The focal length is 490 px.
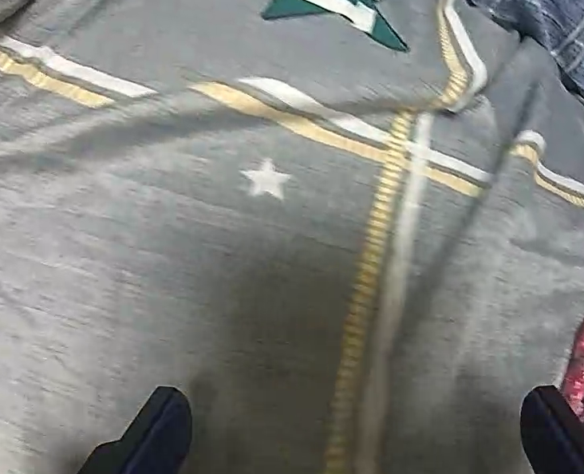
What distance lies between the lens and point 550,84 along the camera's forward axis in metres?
0.252

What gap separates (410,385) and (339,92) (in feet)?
0.375

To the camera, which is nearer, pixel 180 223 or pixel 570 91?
pixel 180 223

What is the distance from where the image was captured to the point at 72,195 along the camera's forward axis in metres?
0.154

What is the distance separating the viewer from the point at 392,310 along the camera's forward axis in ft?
0.522

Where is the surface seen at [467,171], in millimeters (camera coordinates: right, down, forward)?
(73, -28, 196)

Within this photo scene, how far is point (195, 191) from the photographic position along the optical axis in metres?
0.164

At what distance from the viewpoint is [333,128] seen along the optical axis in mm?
186

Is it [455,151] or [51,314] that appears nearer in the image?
[51,314]

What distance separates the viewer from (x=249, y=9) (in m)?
0.202

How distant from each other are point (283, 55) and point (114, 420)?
15.0 cm

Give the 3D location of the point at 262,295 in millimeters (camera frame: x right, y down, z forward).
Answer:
(-10, 19, 156)

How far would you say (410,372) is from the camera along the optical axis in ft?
0.492

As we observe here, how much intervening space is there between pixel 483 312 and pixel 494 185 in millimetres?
55

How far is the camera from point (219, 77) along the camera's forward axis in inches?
7.08

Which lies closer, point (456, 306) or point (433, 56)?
point (456, 306)

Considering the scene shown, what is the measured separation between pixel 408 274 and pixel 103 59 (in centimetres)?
14.1
